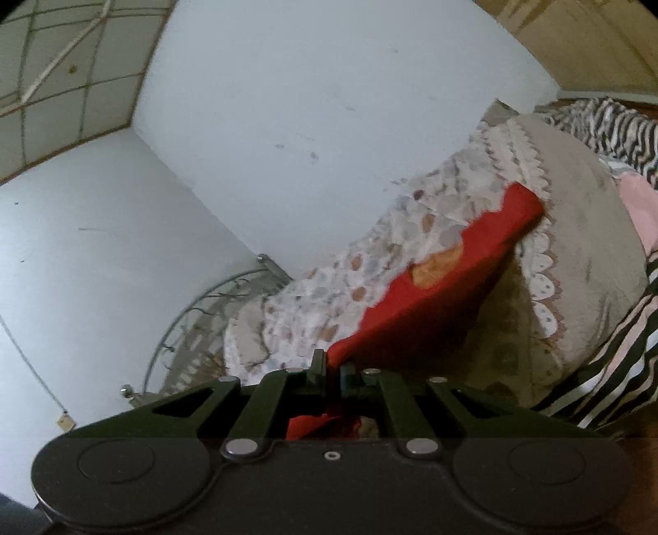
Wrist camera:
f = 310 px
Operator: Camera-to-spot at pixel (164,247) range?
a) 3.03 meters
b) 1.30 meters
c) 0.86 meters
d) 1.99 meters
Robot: d
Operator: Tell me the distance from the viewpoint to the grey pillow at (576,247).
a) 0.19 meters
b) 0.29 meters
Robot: b
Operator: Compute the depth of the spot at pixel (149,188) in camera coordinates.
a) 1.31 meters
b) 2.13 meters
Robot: b
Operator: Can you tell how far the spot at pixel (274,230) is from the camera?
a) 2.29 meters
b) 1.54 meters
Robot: a
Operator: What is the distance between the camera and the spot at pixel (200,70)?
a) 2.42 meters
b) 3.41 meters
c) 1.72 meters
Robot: c
